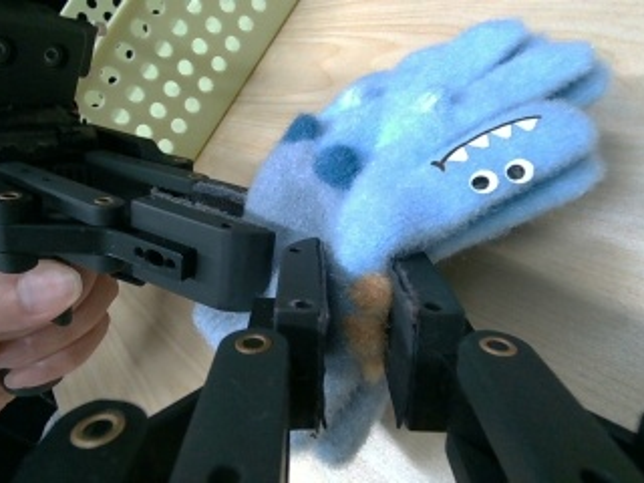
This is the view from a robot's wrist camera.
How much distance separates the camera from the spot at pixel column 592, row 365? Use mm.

around 109 millimetres

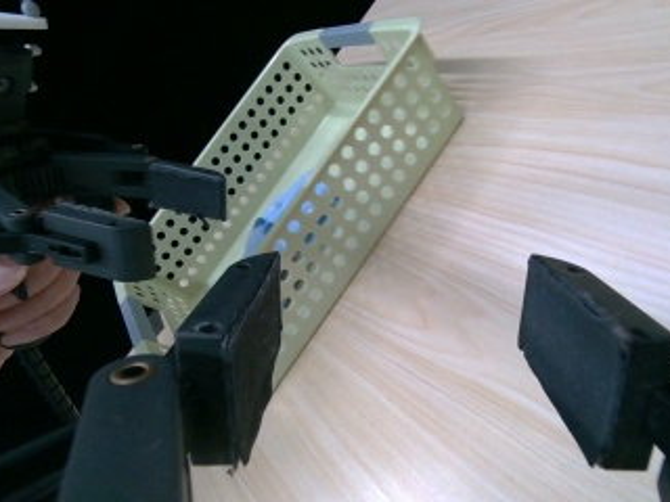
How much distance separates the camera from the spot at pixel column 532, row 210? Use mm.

around 265 millimetres

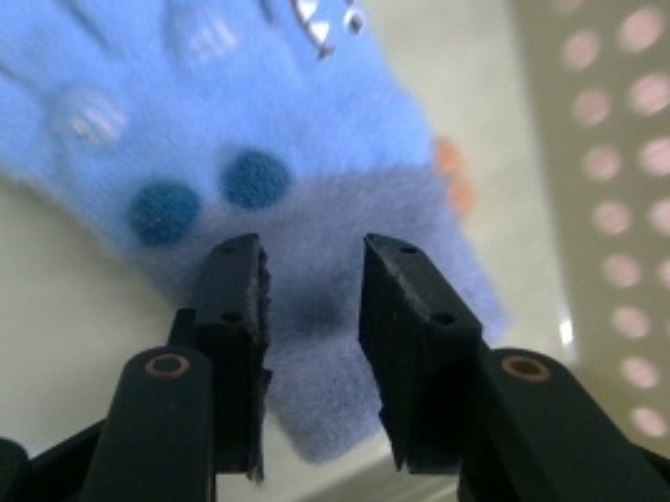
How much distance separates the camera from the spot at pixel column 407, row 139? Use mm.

around 110 millimetres

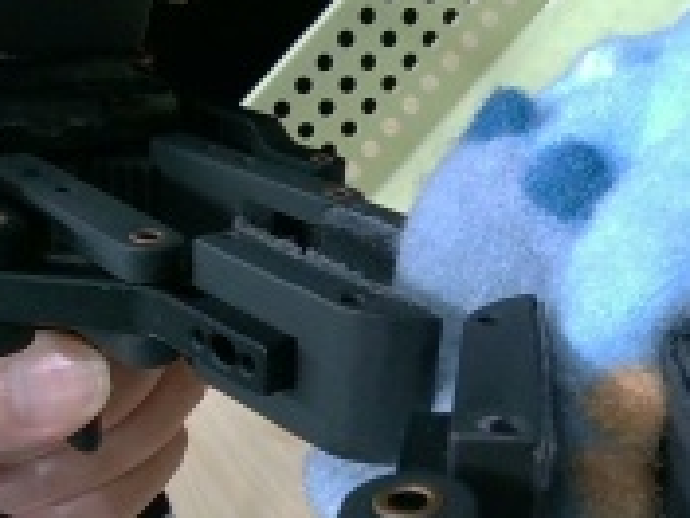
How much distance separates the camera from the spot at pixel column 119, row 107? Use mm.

around 182 millimetres

